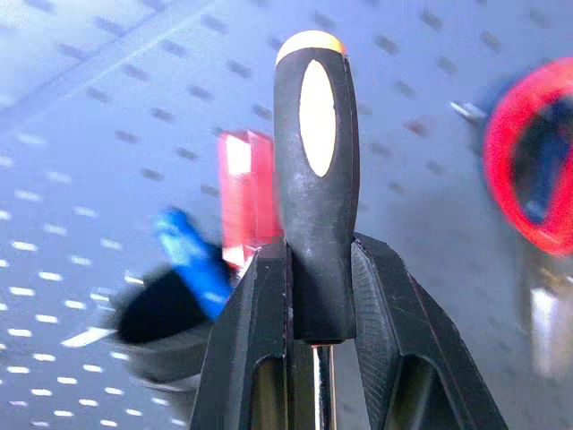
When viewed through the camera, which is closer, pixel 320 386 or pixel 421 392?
pixel 421 392

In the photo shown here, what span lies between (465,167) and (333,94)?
144 mm

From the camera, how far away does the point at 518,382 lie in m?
0.243

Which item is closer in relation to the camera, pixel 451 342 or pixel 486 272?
pixel 451 342

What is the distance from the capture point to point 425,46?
0.184 meters

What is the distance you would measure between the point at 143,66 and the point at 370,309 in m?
0.174

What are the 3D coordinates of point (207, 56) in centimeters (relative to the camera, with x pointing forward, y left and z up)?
(18.3, 4.1, 8.4)

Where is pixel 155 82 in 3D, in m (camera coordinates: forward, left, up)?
(0.186, 0.069, 0.071)

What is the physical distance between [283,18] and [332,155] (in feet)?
0.404

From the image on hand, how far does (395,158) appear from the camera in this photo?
0.202 m

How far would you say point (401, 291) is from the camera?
70 millimetres

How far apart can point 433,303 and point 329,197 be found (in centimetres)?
3.5

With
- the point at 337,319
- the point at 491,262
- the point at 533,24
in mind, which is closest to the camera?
the point at 337,319

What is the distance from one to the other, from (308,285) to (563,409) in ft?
0.941

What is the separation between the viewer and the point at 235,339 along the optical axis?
64mm

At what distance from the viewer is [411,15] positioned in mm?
179

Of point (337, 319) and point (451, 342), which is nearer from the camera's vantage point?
point (451, 342)

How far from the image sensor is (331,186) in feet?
0.297

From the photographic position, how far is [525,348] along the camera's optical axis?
231 mm

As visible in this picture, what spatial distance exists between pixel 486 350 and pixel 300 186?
0.707ft

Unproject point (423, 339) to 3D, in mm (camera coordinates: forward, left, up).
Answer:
(62, -24, -22)

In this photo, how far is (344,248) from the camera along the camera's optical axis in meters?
0.090

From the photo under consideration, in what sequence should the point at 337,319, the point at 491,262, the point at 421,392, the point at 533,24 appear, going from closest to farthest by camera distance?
the point at 421,392 < the point at 337,319 < the point at 533,24 < the point at 491,262
